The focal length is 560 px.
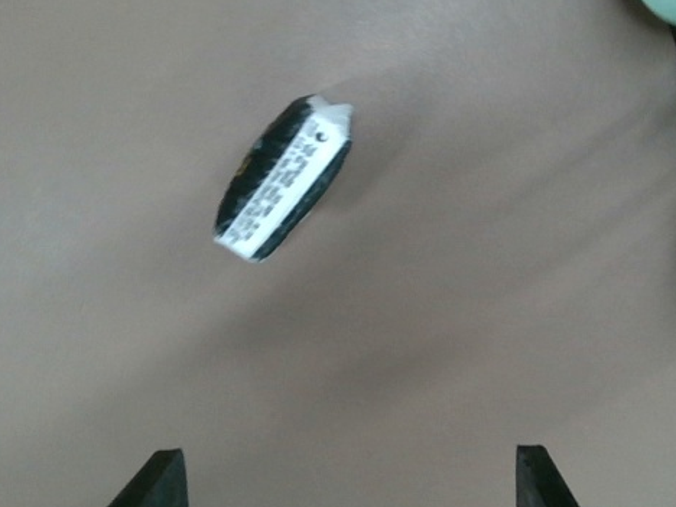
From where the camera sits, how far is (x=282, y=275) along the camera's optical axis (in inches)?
12.17

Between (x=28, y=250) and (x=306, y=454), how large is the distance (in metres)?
0.195

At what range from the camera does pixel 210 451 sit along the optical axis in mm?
347

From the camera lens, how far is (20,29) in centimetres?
28.1

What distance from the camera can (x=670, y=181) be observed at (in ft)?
0.903

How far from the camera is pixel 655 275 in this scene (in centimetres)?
29.1

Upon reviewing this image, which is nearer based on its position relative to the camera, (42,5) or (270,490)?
(42,5)

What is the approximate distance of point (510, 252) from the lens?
29.4cm

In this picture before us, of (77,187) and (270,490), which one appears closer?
(77,187)

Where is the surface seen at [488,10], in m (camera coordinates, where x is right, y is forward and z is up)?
(0.072, 0.260, 0.116)

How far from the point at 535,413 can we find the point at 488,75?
195 millimetres

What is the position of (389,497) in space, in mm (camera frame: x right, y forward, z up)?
(32, 347, -153)

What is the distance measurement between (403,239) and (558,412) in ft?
0.464

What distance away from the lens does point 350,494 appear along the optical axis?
1.144 feet

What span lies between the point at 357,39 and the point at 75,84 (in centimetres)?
14.1

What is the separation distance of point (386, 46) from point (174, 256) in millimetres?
156

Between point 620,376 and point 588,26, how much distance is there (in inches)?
7.62

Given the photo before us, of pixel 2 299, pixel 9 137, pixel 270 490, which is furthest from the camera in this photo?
pixel 270 490

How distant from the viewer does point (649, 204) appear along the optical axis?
0.918 feet

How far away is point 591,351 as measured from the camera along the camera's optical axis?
1.008 feet

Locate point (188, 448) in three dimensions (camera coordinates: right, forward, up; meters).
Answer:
(-0.090, 0.347, -0.118)

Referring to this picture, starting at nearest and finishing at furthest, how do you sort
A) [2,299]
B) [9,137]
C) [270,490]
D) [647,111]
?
[647,111] → [9,137] → [2,299] → [270,490]

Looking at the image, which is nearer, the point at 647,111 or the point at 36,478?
the point at 647,111
